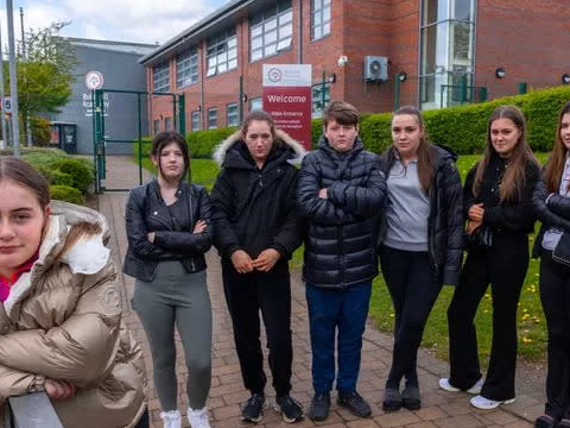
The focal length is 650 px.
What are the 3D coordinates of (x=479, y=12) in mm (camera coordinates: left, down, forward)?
(-6907, -7144, 22886)

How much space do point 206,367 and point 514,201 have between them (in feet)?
7.11

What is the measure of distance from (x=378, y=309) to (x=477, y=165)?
271cm

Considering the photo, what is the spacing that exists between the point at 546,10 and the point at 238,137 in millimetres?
23902

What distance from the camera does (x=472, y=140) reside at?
16424mm

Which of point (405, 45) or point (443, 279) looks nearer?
point (443, 279)

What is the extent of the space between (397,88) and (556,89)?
8.69 meters

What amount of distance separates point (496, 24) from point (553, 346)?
2174 cm

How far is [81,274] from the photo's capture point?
6.12 feet

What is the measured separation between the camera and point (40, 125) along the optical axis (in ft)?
119

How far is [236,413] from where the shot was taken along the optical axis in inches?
172

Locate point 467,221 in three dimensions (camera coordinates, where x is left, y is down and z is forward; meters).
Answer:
(-1.23, 0.05, 4.29)

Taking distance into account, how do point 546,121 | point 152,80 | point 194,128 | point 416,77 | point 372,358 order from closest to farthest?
point 372,358, point 546,121, point 416,77, point 194,128, point 152,80

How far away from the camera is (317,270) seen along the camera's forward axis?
13.5 feet

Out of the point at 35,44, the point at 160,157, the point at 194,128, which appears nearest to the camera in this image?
the point at 160,157

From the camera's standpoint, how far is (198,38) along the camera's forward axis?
124ft

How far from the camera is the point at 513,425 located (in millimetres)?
3997

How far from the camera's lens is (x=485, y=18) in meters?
23.0

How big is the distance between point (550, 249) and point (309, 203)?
1.48m

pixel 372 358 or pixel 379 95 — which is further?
pixel 379 95

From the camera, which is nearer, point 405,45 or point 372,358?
point 372,358

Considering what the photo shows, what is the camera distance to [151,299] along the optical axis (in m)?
3.87

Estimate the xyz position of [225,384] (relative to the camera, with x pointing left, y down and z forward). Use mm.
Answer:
(453, 1296, 4910)
